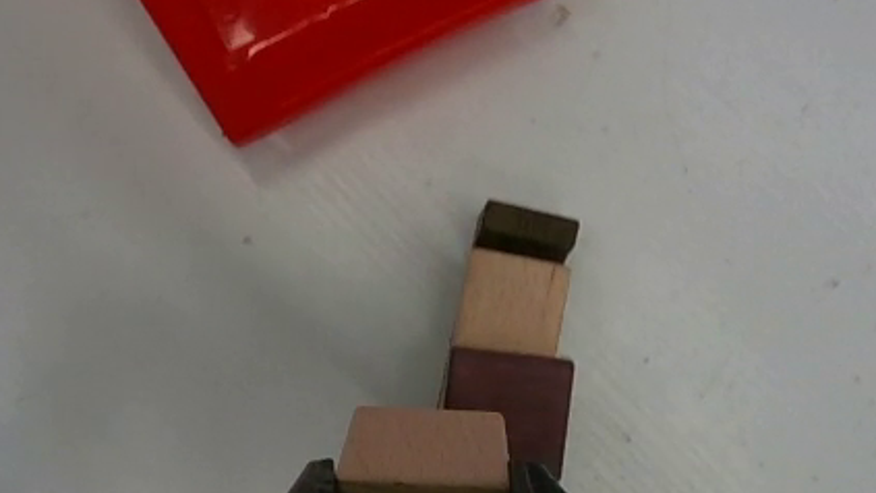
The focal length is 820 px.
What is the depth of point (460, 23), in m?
0.250
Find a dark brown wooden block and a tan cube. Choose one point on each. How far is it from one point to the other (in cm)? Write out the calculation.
Dark brown wooden block: pixel (531, 388), depth ~ 20.1 cm
Tan cube: pixel (425, 471), depth ~ 13.1 cm
Difference across the image ~ 2.7 cm
Depth difference = 20.1 - 13.1 = 7.0 cm
Total distance = sqrt(difference across the image**2 + depth difference**2) = sqrt(2.7**2 + 7.0**2) = 7.5 cm
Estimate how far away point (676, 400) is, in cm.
27.1
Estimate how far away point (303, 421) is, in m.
0.265
